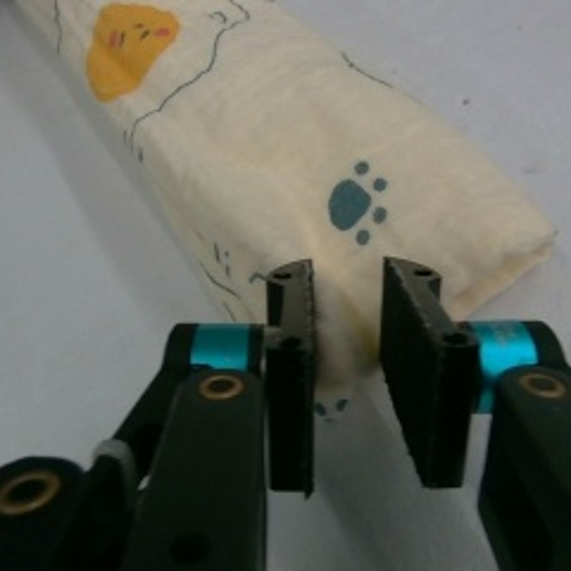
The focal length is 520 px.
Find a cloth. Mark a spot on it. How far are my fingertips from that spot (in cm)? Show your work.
Where the fingertips would meet: pixel (335, 315), depth ≈ 11.2 cm
Cloth: pixel (303, 165), depth ≈ 14.1 cm
Ahead = object depth − fingertip depth = 14.1 − 11.2 = 2.9 cm
Right of the fingertips ≈ -0.6 cm
Down from the fingertips ≈ -3.9 cm
Total distance = √(ahead² + right² + down²) = √(2.9² + (-0.6)² + (-3.9)²) = 4.9 cm
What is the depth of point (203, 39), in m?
0.176
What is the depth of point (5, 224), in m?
0.177
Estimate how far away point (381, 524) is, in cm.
10.2
